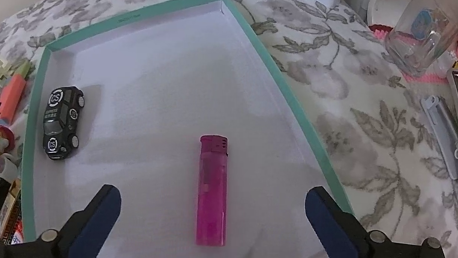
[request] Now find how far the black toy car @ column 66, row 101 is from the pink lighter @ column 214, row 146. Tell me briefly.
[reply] Just about 14.1 centimeters.
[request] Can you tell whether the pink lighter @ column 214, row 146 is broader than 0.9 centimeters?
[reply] Yep
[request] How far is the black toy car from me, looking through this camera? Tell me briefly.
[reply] About 18.3 centimeters.
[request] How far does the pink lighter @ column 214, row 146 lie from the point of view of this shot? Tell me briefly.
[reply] Close to 17.0 centimeters.
